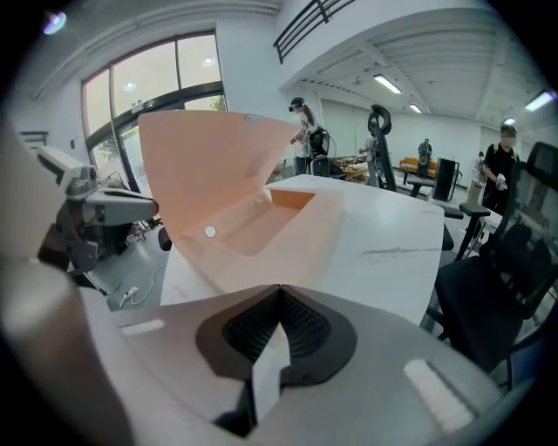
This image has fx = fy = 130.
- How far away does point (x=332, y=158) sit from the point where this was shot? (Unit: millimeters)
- 3368 mm.
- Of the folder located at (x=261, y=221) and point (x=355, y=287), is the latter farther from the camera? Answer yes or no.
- No.
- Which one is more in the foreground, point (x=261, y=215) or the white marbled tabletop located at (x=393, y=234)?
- The white marbled tabletop located at (x=393, y=234).
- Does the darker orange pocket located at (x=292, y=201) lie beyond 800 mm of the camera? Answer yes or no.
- No.
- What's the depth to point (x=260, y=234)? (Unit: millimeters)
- 311 mm.
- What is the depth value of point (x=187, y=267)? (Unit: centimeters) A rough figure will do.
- 23 cm.
